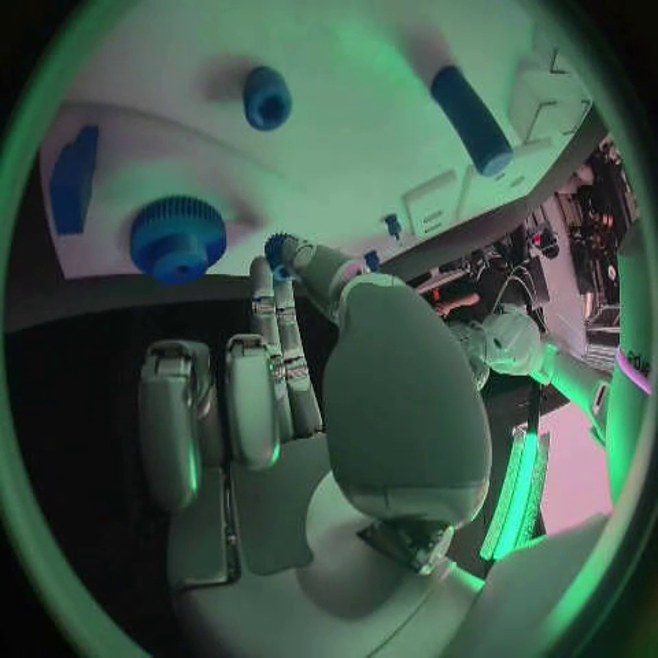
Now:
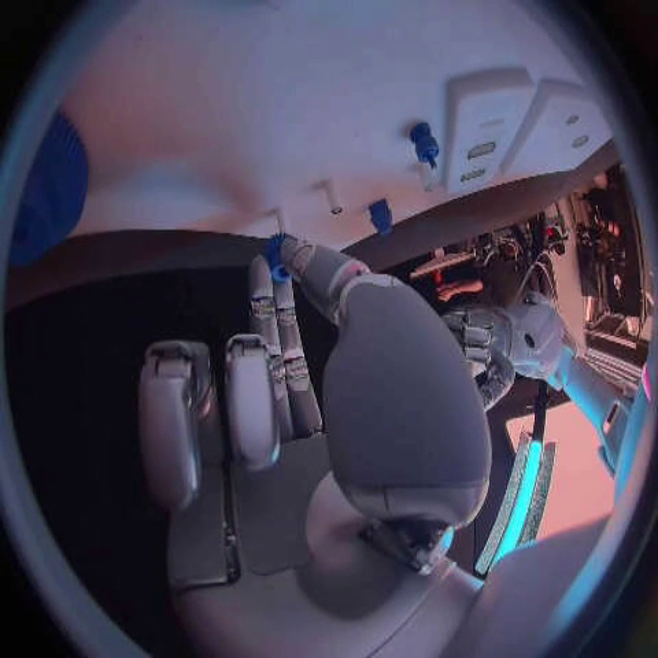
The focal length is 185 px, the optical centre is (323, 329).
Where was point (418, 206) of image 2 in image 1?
[399, 249]
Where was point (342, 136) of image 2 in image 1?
[344, 229]
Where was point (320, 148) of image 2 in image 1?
[332, 235]
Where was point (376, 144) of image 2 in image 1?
[364, 228]
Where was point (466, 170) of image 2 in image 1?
[426, 227]
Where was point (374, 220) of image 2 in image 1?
[366, 265]
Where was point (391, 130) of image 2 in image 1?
[372, 221]
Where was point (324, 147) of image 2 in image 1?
[335, 234]
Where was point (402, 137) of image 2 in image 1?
[379, 221]
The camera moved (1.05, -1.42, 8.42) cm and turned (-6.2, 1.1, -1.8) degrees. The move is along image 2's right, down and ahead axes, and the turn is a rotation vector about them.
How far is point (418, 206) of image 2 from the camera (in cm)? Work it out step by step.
In image 1: (399, 249)
Lens distortion: too large to triangulate
Depth ≈ 18.5 cm
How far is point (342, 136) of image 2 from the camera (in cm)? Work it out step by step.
In image 1: (344, 229)
Lens distortion: too large to triangulate
Depth ≈ 7.7 cm
